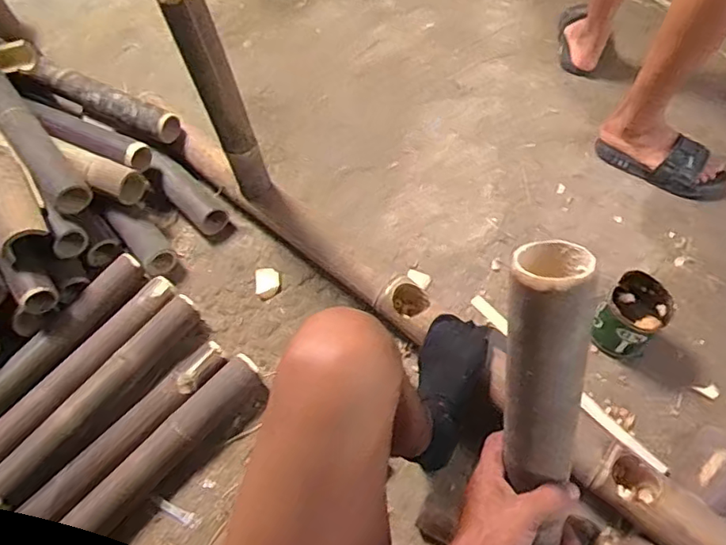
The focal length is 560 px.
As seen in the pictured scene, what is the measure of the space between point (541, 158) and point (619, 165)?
0.158 metres

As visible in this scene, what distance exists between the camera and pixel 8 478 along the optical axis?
0.803 meters

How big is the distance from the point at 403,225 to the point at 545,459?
2.246 ft

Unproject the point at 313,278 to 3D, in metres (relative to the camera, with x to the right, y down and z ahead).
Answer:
(-0.092, 0.011, 1.057)

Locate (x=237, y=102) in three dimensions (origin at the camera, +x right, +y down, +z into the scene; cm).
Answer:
(-20.3, -27.4, 90.6)

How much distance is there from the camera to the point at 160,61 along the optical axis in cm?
140.6

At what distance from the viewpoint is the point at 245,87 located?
53.46 inches

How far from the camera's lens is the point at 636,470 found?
76.6 centimetres

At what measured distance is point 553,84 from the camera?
1.343 metres

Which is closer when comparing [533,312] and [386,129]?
[533,312]

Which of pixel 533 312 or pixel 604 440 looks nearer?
pixel 533 312

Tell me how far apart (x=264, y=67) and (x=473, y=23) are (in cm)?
56.3

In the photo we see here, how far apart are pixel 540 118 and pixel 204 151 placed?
0.743 meters

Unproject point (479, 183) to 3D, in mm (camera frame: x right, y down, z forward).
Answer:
(244, -187, 1173)

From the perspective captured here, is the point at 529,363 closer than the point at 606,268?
Yes

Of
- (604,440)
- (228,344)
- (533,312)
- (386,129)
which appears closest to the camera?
(533,312)

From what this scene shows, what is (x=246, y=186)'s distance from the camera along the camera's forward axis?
3.494ft

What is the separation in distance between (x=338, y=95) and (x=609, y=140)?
628mm

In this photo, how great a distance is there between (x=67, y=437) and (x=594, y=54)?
4.265 ft

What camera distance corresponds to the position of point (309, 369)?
1.462 ft

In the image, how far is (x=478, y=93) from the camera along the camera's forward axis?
1.342 meters

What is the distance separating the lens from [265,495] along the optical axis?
1.521 ft

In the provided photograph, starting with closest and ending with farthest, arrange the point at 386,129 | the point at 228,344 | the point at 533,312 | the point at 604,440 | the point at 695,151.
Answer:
the point at 533,312, the point at 604,440, the point at 228,344, the point at 695,151, the point at 386,129
